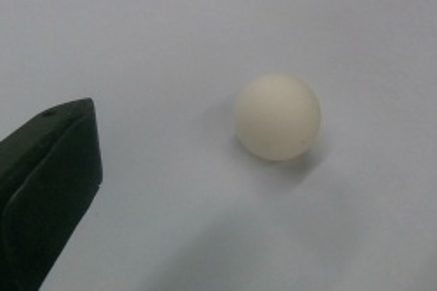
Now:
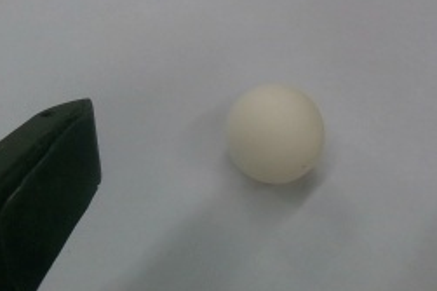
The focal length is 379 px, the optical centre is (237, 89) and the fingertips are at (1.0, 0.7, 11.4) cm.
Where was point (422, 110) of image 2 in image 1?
[414, 107]
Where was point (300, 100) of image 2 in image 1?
[300, 86]
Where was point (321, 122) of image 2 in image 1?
[318, 108]
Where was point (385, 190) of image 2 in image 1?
[382, 173]
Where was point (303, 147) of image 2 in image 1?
[303, 126]
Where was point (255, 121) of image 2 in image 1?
[260, 102]
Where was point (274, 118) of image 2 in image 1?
[277, 99]
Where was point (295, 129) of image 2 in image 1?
[295, 109]
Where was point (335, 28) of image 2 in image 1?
[331, 36]
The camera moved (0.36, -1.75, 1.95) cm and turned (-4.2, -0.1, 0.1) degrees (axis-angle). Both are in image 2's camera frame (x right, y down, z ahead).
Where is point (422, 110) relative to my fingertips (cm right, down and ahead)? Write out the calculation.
Same point in image 1: (414, 107)
Lens distortion: small
Corrected for the turn = (414, 107) rotated by (4.2, 0.1, -0.1) degrees = (415, 79)
Disparity in y = 79 - 110 = -31 px
Pixels from centre = 79 - 89 = -10 px
Depth = (focal length · move down - pixels from centre · move ahead) / disparity = (379 · (-1.75) - (-10) · 1.95) / (-31) = (-663.25 - (-19.5)) / (-31) = -643.75 / (-31) = 20.8 cm
Right of the camera = (x - centre x) · depth / focal length = (422 - 237) · 20.8 / 379 = 10.2 cm
Down from the camera = (y - centre y) · depth / focal length = (110 - 89) · 20.8 / 379 = 1.2 cm
Offset = (right, down, depth) - fingertips = (10.2, 1.2, 20.8) - (1.0, 0.7, 11.4) = (9.2, 0.5, 9.4) cm
Would closing now pinch that exact spot? no
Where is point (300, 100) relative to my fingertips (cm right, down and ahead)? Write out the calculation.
Same point in image 1: (300, 86)
Lens distortion: small
Corrected for the turn = (300, 86) rotated by (4.2, 0.1, -0.1) degrees = (301, 58)
Disparity in y = 58 - 100 = -42 px
Pixels from centre = 58 - 89 = -31 px
Depth = (focal length · move down - pixels from centre · move ahead) / disparity = (379 · (-1.75) - (-31) · 1.95) / (-42) = (-663.25 - (-60.45)) / (-42) = -602.8 / (-42) = 14.4 cm
Right of the camera = (x - centre x) · depth / focal length = (300 - 237) · 14.4 / 379 = 2.4 cm
Down from the camera = (y - centre y) · depth / focal length = (100 - 89) · 14.4 / 379 = 0.4 cm
Offset = (right, down, depth) - fingertips = (2.4, 0.4, 14.4) - (1.0, 0.7, 11.4) = (1.4, -0.3, 3.0) cm
Would closing now pinch that exact spot? no
